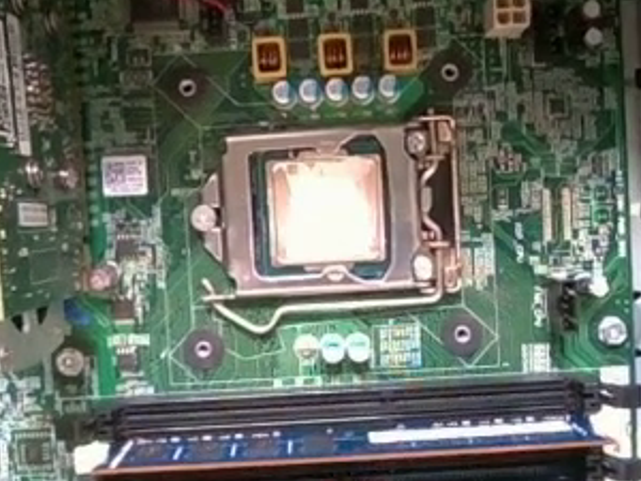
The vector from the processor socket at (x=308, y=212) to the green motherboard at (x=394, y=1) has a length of 6.5cm.
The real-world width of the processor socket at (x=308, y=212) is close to 4.8cm.
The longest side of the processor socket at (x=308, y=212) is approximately 7.6cm.
